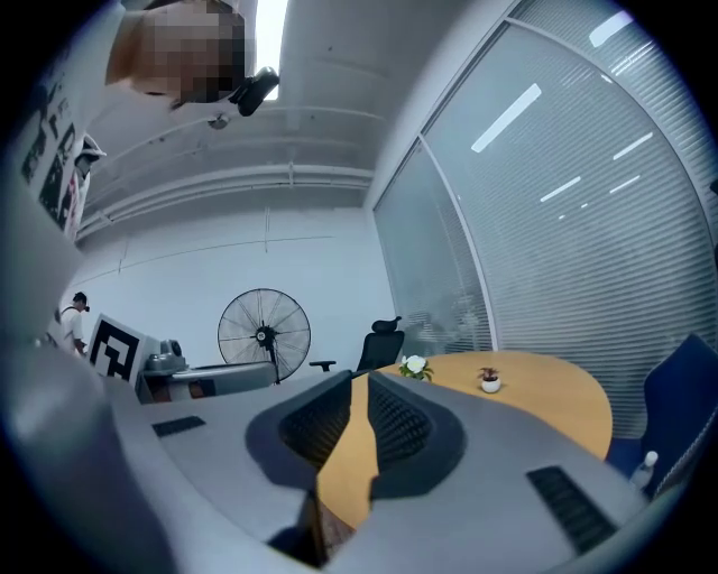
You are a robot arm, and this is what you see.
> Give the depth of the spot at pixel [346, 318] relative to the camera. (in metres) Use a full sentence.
The z-distance from the camera to the spot at pixel [346, 318] is 1.83 m.
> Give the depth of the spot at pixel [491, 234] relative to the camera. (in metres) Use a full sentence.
In this image, the depth of the spot at pixel [491, 234] is roughly 0.76 m.
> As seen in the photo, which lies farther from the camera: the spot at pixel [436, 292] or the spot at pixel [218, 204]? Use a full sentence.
Between the spot at pixel [436, 292] and the spot at pixel [218, 204], the one lying at greater depth is the spot at pixel [218, 204].
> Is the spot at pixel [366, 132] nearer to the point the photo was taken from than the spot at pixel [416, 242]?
Nope.
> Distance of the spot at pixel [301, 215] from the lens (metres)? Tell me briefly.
The spot at pixel [301, 215] sits 2.03 m from the camera.
